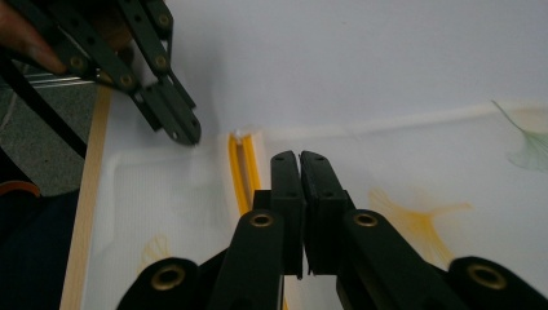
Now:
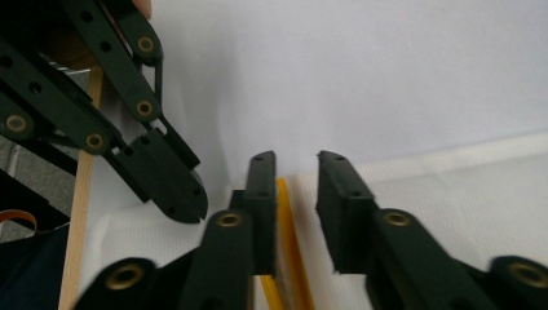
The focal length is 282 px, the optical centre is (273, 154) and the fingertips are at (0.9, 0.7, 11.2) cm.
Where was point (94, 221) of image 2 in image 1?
[108, 159]
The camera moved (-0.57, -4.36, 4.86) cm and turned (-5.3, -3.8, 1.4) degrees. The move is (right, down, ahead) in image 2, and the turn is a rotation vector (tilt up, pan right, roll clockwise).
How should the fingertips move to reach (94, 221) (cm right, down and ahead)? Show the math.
Same point in image 1: (108, 159)
Lens distortion: small
Without the rotation = (108, 159) rotated by (5.3, 3.8, -1.4) degrees = (132, 137)
Parallax in y = 137 − 221 = -84 px
Pixels from centre = 137 − 154 = -17 px
Depth = (focal length × move down − pixels from centre × move ahead) / parallax = (282 × (-4.36) − (-17) × 4.86) / (-84) = (-1229.52 − (-82.62)) / (-84) = -1146.9 / (-84) = 13.7 cm
Right of the camera = (x − centre x) × depth / focal length = (94 − 273) × 13.7 / 282 = -8.7 cm
Down from the camera = (y − centre y) × depth / focal length = (221 − 154) × 13.7 / 282 = 3.3 cm
From the fingertips = (right, down, depth) − fingertips = (-8.7, 3.3, 13.7) − (0.9, 0.7, 11.2) = (-9.6, 2.6, 2.5) cm
Would closing now pinch that exact spot? no
